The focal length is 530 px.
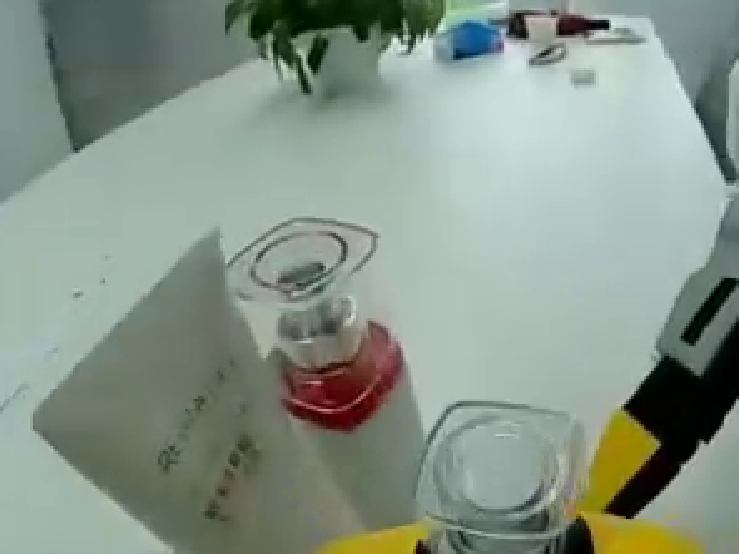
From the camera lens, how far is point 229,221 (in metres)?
0.570

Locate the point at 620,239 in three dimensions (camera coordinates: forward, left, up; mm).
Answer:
(417, -213, 33)

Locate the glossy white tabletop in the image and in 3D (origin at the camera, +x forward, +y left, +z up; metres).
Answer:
[517,216], at (0.474, -0.135, 0.056)

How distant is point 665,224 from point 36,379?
58.2 cm

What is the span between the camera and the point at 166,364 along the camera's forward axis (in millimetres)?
100

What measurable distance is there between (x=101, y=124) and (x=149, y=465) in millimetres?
3755

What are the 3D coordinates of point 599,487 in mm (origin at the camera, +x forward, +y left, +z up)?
(141, -68, -65)

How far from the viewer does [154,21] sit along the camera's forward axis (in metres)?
2.671

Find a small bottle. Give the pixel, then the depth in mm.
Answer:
(499,517), 79 mm

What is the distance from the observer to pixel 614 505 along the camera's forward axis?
137mm

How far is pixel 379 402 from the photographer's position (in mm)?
157

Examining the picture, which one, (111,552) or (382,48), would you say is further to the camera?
(382,48)

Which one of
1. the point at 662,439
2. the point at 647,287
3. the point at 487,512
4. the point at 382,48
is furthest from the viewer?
the point at 382,48

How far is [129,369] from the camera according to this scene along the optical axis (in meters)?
0.091

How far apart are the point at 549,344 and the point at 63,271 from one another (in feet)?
1.765

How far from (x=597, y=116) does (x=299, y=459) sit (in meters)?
0.694

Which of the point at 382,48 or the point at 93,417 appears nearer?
the point at 93,417

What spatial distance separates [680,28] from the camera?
1.807 m

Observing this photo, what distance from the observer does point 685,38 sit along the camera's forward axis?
1822 mm
